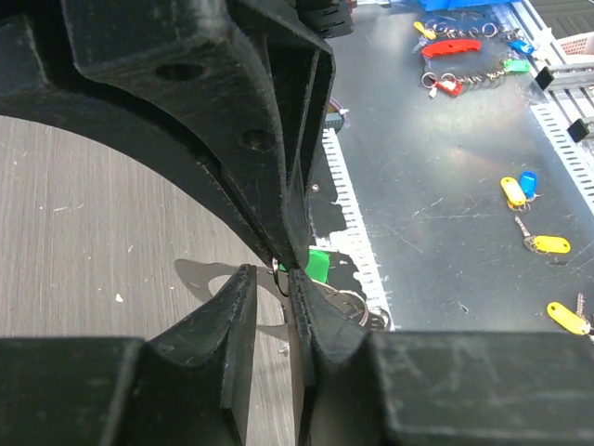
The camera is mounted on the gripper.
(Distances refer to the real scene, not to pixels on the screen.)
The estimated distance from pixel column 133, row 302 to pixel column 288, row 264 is 0.38 meters.
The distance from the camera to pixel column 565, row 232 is 0.57 meters.
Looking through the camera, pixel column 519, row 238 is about 0.56 meters away.
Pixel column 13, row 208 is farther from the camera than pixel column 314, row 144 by 0.36 meters.
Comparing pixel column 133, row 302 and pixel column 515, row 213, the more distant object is pixel column 515, row 213.
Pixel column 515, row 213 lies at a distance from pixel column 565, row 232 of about 0.07 meters.
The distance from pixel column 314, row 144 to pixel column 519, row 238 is 0.51 meters.
